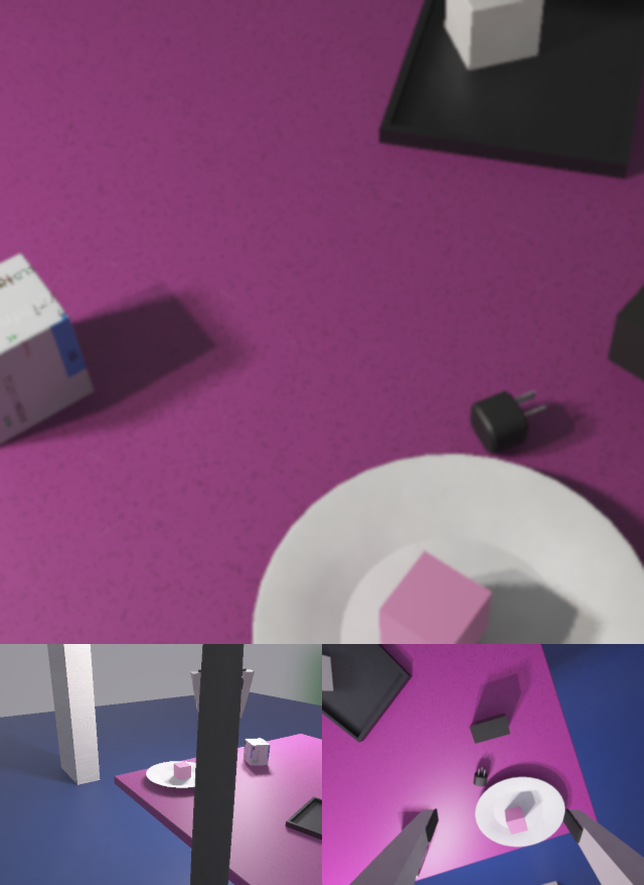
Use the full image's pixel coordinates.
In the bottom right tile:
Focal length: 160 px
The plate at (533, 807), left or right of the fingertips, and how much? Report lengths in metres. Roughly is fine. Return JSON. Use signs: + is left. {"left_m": -0.11}
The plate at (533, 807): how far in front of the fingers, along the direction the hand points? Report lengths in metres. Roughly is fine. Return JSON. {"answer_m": 0.25}
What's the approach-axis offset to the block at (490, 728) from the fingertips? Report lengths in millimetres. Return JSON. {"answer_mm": 203}
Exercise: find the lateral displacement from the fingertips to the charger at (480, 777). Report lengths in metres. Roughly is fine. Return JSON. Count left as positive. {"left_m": 0.02}
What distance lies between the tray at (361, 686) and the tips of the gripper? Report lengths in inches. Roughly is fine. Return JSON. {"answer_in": 15}
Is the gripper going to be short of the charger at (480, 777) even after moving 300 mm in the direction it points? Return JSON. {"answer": false}
